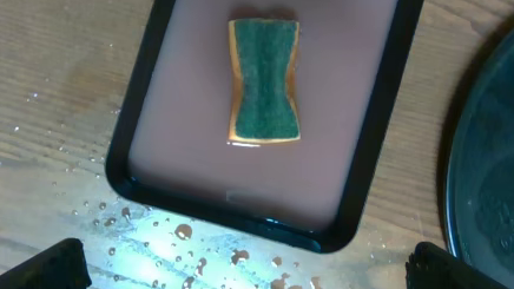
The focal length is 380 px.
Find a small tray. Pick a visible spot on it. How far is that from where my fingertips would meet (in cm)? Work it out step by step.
Where the fingertips would meet: pixel (244, 261), depth ~ 9.5 cm
Small tray: pixel (340, 67), depth ~ 31.5 cm
Forward = object depth - fingertip depth = 31.5 - 9.5 = 22.0 cm
Right of the fingertips ~ 7.6 cm
Down from the fingertips ~ -8.1 cm
Distance = sqrt(forward**2 + right**2 + down**2) = sqrt(22.0**2 + 7.6**2 + (-8.1)**2) = 24.6 cm
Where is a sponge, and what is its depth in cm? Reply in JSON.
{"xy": [265, 80], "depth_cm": 28.4}
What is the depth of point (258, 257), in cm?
31.5
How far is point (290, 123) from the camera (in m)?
0.288
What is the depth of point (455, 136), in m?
0.319
